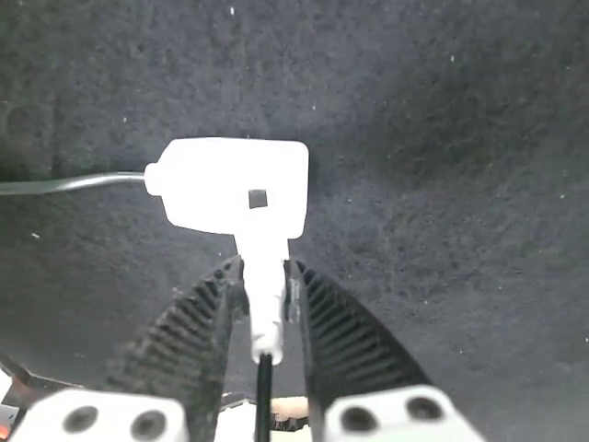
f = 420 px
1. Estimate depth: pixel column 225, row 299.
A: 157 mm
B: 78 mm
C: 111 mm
C: 111 mm
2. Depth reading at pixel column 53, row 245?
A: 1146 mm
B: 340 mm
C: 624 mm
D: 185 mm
D: 185 mm
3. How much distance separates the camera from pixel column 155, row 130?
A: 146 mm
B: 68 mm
A: 146 mm
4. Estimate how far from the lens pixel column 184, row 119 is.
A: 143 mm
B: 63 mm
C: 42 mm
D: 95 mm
A: 143 mm
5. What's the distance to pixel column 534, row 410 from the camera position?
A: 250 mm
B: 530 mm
A: 250 mm
